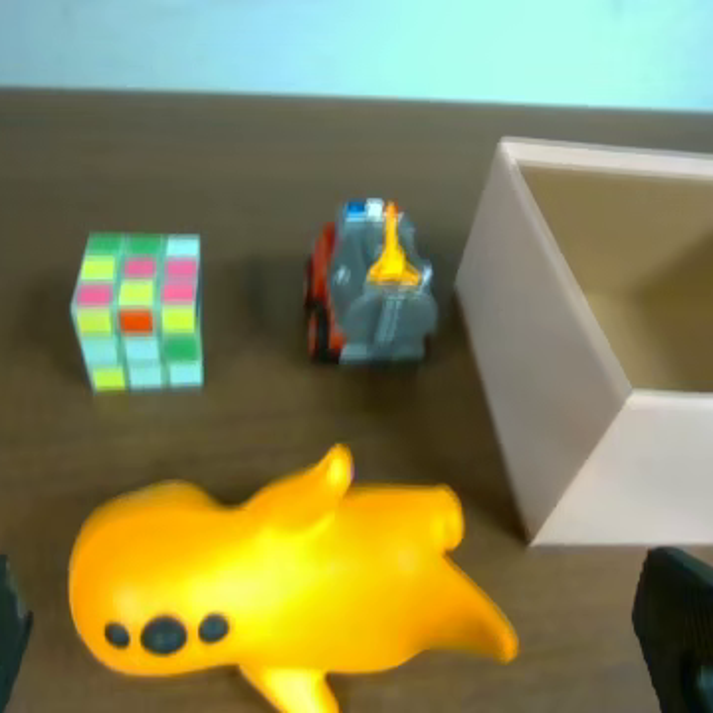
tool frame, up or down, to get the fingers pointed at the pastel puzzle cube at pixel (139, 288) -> The gripper should go down.
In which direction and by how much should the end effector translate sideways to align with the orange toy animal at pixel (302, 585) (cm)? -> I'd say 1.1 cm to the left.
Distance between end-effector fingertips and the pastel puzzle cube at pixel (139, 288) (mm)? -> Roughly 219 mm.
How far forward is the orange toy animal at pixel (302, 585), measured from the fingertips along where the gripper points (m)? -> I'd say 0.078 m.
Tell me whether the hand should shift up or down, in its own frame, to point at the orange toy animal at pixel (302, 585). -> Move the gripper down.
